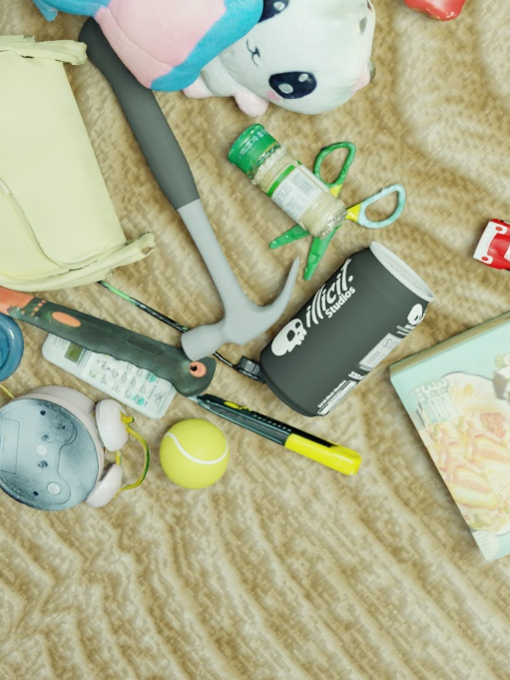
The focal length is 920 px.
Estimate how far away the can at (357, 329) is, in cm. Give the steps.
Opposite edges: (408, 266), (278, 397)
Real size across the line of sight: about 15.8 cm
Apparent size = sqrt((408 - 278)^2 + (397 - 266)^2) = 185 px
Distance = focal length * real size / apparent size = 920 * 15.8 / 185 = 78.6 cm
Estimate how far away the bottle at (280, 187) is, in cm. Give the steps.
Opposite edges: (239, 135), (336, 227)
Real size across the line of sight: about 11.3 cm
Apparent size = sqrt((336 - 239)^2 + (227 - 135)^2) = 134 px
Distance = focal length * real size / apparent size = 920 * 11.3 / 134 = 77.6 cm
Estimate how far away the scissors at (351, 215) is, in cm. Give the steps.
Opposite edges: (354, 145), (269, 246)
Real size across the line of sight: about 11.4 cm
Apparent size = sqrt((354 - 269)^2 + (246 - 145)^2) = 132 px
Distance = focal length * real size / apparent size = 920 * 11.4 / 132 = 79.5 cm
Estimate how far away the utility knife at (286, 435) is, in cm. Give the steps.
Opposite edges: (192, 400), (359, 466)
Real size across the line of sight: about 16.7 cm
Apparent size = sqrt((359 - 192)^2 + (466 - 400)^2) = 180 px
Distance = focal length * real size / apparent size = 920 * 16.7 / 180 = 85.4 cm
